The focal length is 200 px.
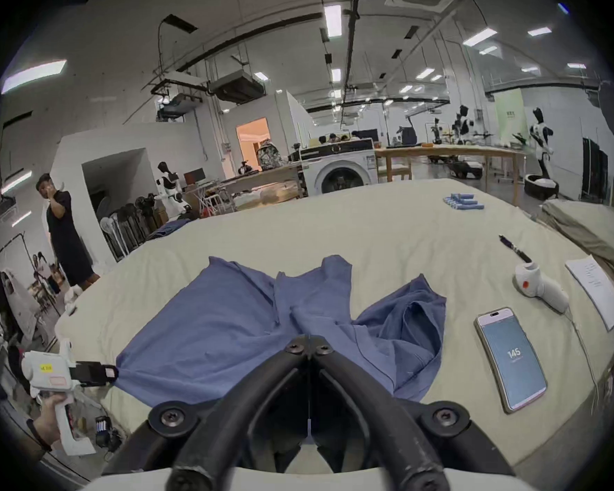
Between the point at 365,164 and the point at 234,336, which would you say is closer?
the point at 234,336

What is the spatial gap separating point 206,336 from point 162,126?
21.323 ft

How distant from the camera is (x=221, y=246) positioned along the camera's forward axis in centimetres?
69.8

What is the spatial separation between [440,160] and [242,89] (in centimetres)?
635.7

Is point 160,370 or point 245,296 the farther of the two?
point 245,296

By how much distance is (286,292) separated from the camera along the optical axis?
1.241 ft

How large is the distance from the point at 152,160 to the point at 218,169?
2239 millimetres

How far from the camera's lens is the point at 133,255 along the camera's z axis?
879 millimetres

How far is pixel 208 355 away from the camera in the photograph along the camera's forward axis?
0.871ft

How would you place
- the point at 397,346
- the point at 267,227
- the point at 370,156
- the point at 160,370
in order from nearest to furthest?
the point at 397,346 → the point at 160,370 → the point at 267,227 → the point at 370,156

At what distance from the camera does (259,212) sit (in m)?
1.035

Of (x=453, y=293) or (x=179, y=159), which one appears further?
(x=179, y=159)

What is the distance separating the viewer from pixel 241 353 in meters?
0.266

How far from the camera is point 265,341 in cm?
28.3

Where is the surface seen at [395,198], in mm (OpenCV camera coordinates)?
(371, -199, 760)

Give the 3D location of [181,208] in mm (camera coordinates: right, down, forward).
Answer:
(-2576, -770, 3480)

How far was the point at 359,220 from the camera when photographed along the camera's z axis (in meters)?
0.628

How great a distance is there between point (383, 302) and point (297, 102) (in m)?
7.887

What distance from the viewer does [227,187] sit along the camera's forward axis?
5.773 feet

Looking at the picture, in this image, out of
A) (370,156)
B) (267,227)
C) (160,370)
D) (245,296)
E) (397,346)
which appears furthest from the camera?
(370,156)

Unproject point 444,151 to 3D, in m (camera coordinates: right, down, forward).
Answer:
(1.133, -0.789, 1.258)

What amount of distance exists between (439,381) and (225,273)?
1.646 ft

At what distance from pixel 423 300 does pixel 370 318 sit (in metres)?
0.082
